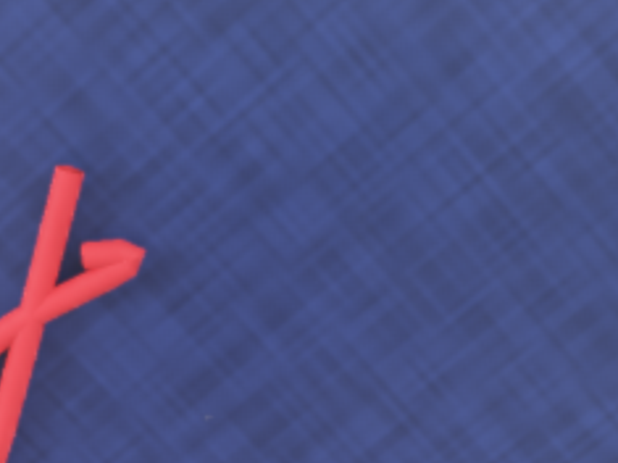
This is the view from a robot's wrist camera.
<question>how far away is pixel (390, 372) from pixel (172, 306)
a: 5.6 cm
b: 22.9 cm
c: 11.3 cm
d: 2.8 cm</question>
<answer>a</answer>
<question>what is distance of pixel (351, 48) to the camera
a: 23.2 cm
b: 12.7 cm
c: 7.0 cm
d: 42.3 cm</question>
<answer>a</answer>
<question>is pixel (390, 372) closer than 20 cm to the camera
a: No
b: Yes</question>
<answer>a</answer>
